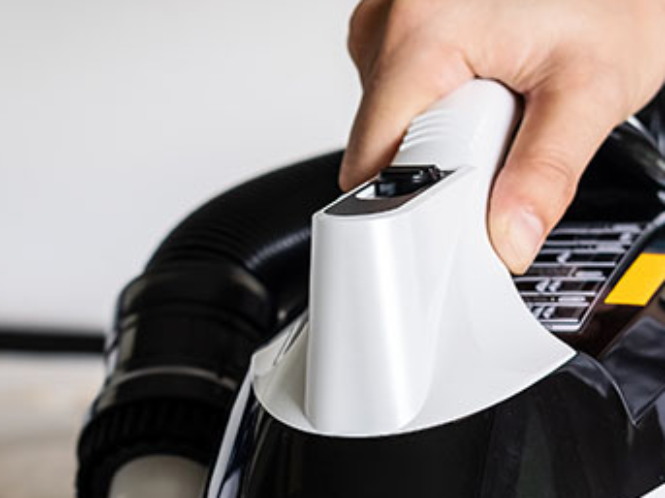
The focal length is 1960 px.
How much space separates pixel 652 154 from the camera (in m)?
0.81

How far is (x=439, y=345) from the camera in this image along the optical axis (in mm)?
617

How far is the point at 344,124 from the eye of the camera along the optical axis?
1896mm

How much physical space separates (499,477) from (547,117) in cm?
15

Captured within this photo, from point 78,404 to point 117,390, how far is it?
73 centimetres

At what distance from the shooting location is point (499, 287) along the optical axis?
637 millimetres

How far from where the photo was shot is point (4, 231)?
1.96 metres

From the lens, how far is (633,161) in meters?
0.78

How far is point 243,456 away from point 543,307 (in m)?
0.12

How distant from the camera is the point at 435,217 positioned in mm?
603

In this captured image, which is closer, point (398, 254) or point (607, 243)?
point (398, 254)

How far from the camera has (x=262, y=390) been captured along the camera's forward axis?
650mm

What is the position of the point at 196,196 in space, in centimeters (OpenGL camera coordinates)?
(-13, 5, -192)

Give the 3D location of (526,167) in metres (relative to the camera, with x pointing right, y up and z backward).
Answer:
(0.06, 0.03, -0.67)

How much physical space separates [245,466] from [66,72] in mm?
1340

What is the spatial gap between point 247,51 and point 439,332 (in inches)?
51.1

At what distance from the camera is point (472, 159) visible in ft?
2.10

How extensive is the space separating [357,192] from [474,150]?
5 cm

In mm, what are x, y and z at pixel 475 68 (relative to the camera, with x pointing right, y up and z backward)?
(51, 64, -708)
